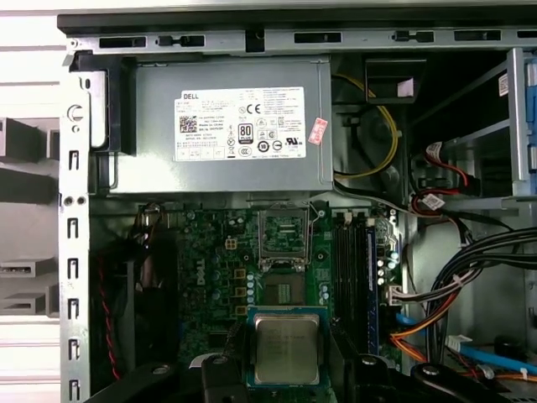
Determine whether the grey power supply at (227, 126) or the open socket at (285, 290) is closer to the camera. The grey power supply.
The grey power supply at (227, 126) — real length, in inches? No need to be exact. 5 in.
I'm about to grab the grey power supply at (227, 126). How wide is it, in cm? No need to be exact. My estimate is 8 cm.
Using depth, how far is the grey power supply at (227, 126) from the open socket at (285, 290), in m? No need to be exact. Looks like 0.19 m.
